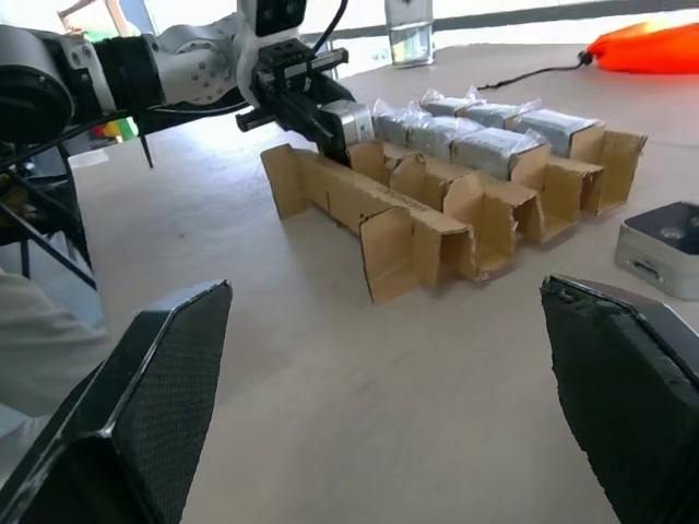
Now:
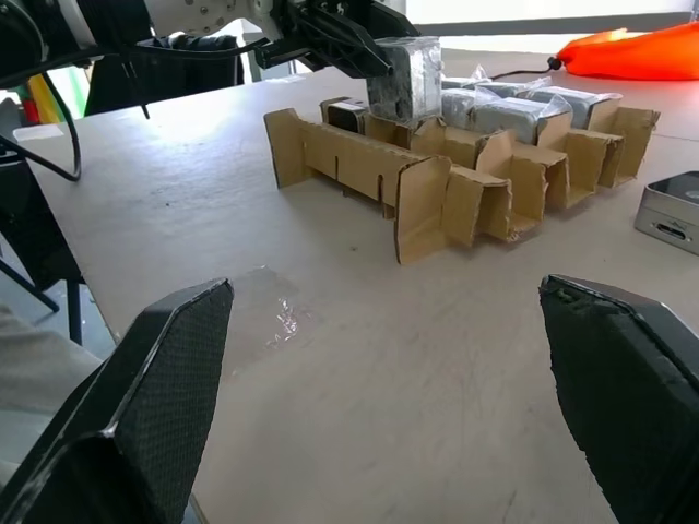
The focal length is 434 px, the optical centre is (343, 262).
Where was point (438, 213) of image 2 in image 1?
[406, 255]
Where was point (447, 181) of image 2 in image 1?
[411, 227]
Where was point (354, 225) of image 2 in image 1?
[340, 259]
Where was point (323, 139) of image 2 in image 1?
[315, 174]
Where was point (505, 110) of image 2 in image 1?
[482, 145]
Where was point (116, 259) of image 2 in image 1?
[133, 294]
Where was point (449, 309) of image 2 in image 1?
[404, 352]
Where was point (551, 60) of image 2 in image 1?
[581, 55]
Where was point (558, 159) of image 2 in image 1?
[527, 198]
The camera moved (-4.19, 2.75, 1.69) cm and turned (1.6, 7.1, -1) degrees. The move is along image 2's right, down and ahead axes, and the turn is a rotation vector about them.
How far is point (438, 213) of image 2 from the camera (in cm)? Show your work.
In image 1: (406, 255)
Lens distortion: small
Corrected for the turn = (406, 255) rotated by (-1.6, -7.1, 1) degrees = (352, 268)
Shift in x = 352 − 438 = -86 px
Pixels from centre = 352 − 343 = 9 px
Depth = (focal length × move right − pixels from centre × move ahead) ÷ shift = (434 × (-4.19) − 9 × 1.69) ÷ (-86) = (-1818.46 − 15.21) ÷ (-86) = -1833.67 ÷ (-86) = 21.3 cm
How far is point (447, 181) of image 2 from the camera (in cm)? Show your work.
In image 1: (411, 227)
Lens distortion: small
Corrected for the turn = (411, 227) rotated by (-1.6, -7.1, 1) degrees = (357, 240)
Shift in x = 357 − 447 = -90 px
Pixels from centre = 357 − 343 = 14 px
Depth = (focal length × move right − pixels from centre × move ahead) ÷ shift = (434 × (-4.19) − 14 × 1.69) ÷ (-90) = (-1818.46 − 23.66) ÷ (-90) = -1842.12 ÷ (-90) = 20.5 cm
